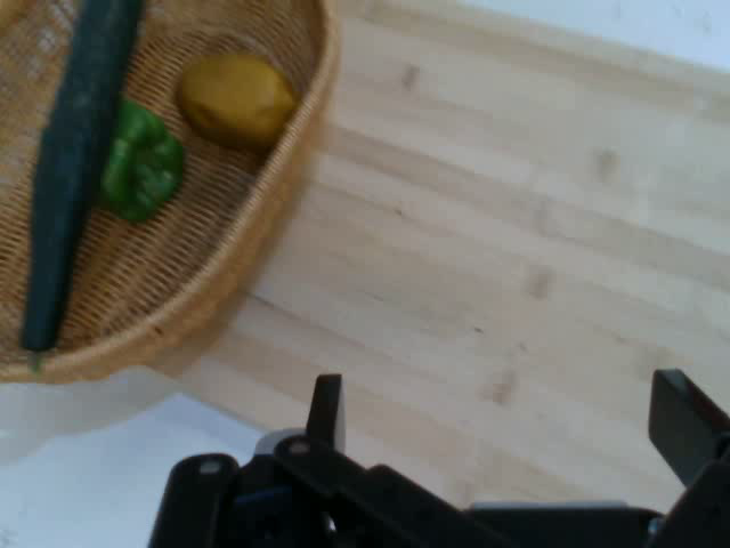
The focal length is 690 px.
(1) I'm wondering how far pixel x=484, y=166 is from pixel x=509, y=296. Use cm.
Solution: 9.4
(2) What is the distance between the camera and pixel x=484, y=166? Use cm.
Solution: 46.4
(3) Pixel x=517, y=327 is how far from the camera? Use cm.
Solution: 42.0
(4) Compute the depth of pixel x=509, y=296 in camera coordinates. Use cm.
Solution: 42.8
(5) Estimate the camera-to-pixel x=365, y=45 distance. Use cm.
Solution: 52.0
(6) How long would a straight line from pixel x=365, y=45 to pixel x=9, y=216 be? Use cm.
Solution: 28.3
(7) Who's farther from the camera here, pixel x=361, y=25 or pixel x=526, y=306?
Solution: pixel x=361, y=25
